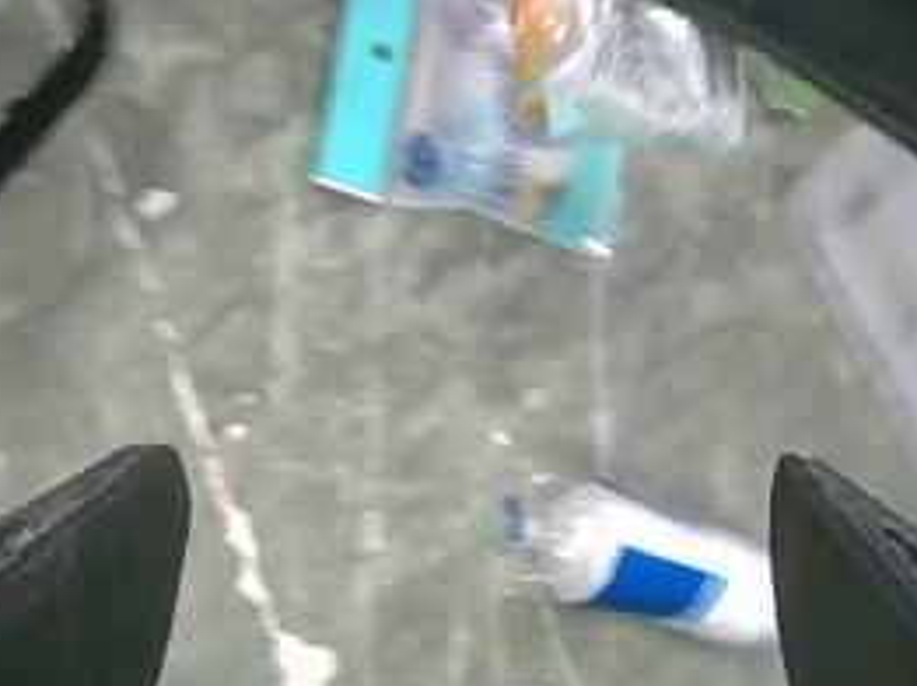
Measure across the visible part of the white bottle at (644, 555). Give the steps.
Actual span ≈ 2.9 cm
Opposite edges: (630, 613), (656, 511)
Span in the image = √((656 - 630)² + (613 - 511)²) = 105 px
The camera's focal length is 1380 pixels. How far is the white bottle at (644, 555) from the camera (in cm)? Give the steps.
Distance = focal length · actual span / span in the image = 1380 · 2.9 / 105 = 38.1 cm
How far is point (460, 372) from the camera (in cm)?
38.7
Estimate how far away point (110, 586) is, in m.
0.123
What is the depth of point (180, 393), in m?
0.338
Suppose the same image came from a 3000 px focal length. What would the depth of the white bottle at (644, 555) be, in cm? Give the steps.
Distance = focal length · actual span / span in the image = 3000 · 2.9 / 105 = 82.9 cm
